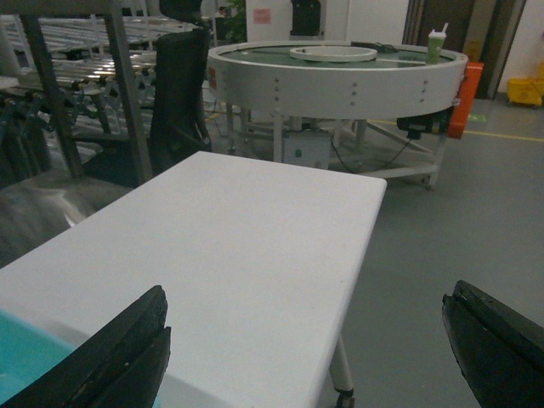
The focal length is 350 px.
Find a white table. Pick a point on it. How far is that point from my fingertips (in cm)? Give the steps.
Where the fingertips would meet: pixel (310, 290), depth ~ 10.0 cm
White table: pixel (247, 246), depth ~ 54.9 cm
Forward = object depth - fingertip depth = 54.9 - 10.0 = 44.9 cm
Right of the fingertips ~ -6.1 cm
Down from the fingertips ~ 3.3 cm
Total distance = sqrt(forward**2 + right**2 + down**2) = sqrt(44.9**2 + (-6.1)**2 + 3.3**2) = 45.4 cm
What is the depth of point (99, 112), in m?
1.69
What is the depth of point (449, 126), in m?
2.04
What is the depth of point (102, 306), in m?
0.43
